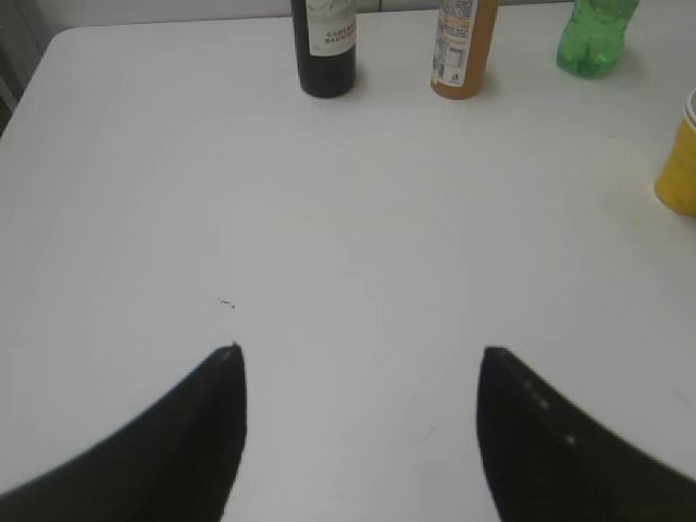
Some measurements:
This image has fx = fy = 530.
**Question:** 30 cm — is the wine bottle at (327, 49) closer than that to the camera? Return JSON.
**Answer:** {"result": false}

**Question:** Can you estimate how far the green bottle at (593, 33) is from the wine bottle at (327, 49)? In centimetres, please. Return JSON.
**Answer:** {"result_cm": 26.1}

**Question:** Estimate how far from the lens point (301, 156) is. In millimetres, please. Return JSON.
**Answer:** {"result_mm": 492}

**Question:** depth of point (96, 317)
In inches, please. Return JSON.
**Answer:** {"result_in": 15.0}

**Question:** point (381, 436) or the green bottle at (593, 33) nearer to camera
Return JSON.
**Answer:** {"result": "point (381, 436)"}

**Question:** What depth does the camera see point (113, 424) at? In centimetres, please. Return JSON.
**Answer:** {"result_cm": 33.3}

